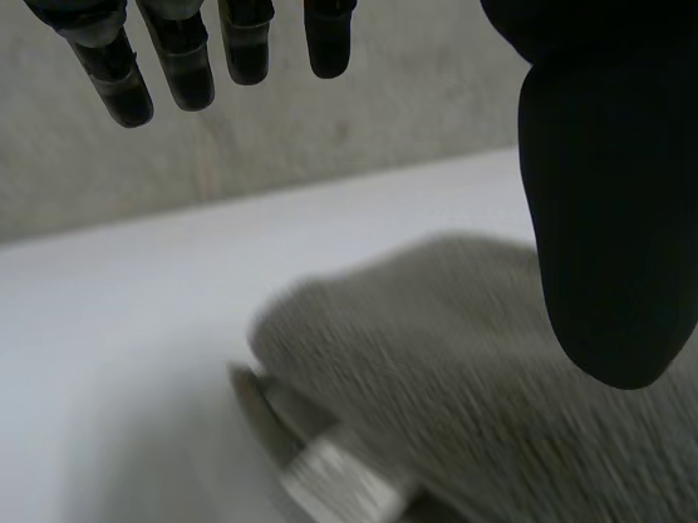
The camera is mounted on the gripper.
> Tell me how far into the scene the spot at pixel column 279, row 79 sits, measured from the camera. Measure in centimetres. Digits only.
65.0
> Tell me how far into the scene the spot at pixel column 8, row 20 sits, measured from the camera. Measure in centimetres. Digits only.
50.1
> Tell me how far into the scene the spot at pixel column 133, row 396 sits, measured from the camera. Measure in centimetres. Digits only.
34.7
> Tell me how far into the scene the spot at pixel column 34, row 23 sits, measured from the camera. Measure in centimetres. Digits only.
51.2
